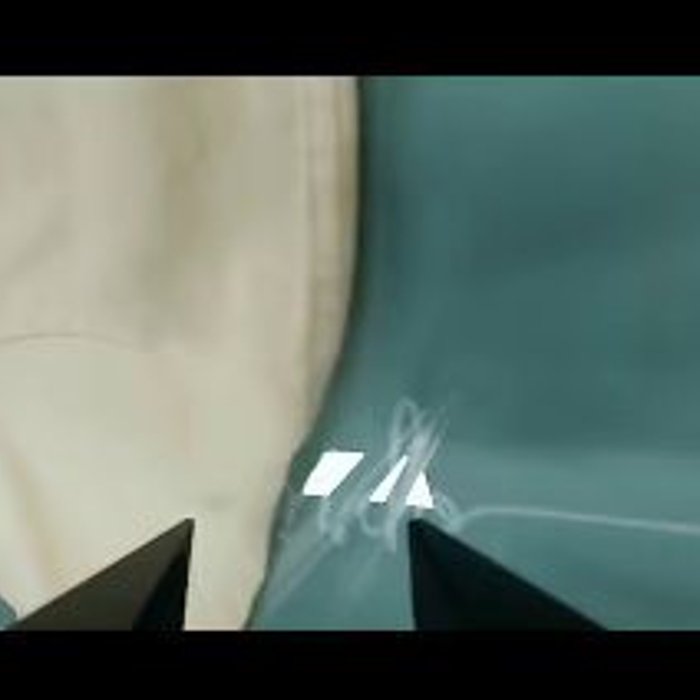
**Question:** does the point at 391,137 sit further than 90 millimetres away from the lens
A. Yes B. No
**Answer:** A

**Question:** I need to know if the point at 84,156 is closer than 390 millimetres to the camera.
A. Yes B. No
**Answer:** A

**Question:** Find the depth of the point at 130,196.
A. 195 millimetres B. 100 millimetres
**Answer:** A

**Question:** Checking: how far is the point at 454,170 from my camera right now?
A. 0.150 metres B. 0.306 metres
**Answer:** A

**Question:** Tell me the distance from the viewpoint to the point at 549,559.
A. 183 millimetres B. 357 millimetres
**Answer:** A

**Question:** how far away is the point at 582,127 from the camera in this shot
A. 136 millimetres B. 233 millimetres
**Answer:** A

